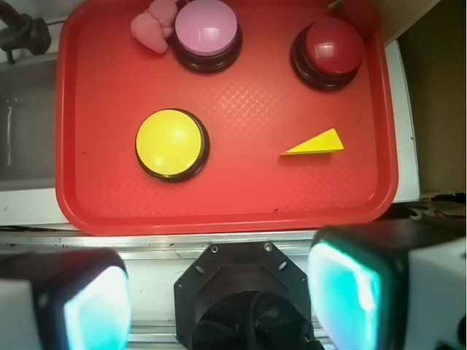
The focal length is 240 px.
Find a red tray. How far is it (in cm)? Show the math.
Pixel: (240, 196)
Edge pixels: (56, 117), (392, 117)
Apparent size = 392 - 56 = 336 px
True size ≈ 41.0 cm
Depth = focal length · true size / apparent size = 240 · 41.0 / 336 = 29.3 cm
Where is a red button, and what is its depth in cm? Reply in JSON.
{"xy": [332, 47], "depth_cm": 26.6}
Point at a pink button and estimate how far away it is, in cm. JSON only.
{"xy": [206, 30], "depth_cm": 26.8}
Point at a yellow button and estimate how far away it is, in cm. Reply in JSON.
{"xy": [170, 142], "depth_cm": 25.9}
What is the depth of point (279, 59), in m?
0.300
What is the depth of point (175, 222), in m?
0.281
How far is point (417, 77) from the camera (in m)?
0.292
